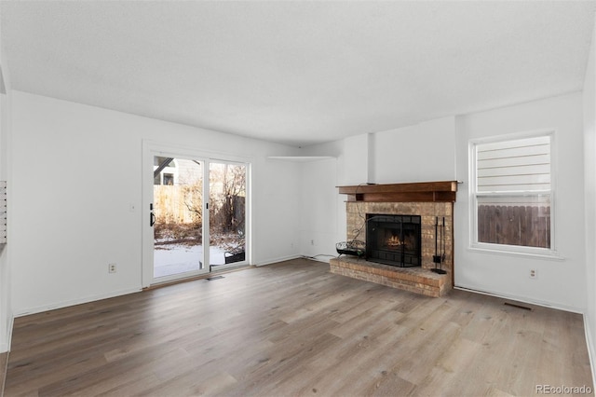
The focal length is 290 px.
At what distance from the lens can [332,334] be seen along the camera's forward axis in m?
2.68

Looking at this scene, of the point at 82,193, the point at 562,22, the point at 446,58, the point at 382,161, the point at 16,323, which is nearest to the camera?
the point at 562,22

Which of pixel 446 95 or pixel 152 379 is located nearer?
pixel 152 379

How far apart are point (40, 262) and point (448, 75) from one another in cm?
479

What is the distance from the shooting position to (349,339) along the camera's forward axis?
2.58 meters

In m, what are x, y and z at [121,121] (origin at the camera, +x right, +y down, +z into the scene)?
(-2.38, -1.04, 3.85)

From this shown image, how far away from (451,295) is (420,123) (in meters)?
2.53

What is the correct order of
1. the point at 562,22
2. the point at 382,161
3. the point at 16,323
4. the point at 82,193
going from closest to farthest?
the point at 562,22 → the point at 16,323 → the point at 82,193 → the point at 382,161

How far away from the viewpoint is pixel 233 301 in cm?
354

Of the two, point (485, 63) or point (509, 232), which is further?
point (509, 232)

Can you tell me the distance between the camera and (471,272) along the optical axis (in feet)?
12.9

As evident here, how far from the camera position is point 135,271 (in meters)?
3.95

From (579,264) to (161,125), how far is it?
5.57 meters

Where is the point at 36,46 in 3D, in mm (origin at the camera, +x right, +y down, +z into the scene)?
(-2020, -1178, 2207)

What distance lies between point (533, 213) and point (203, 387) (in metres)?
4.08

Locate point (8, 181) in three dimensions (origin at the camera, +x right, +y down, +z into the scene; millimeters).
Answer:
(-2822, -168, 2785)

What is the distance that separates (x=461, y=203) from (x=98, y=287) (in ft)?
16.3

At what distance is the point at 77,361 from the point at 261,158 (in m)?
4.06

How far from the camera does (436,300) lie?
3.56m

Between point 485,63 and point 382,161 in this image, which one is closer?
point 485,63

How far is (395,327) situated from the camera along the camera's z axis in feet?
9.25

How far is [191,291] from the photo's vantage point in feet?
13.0

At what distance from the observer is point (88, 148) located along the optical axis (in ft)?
11.7
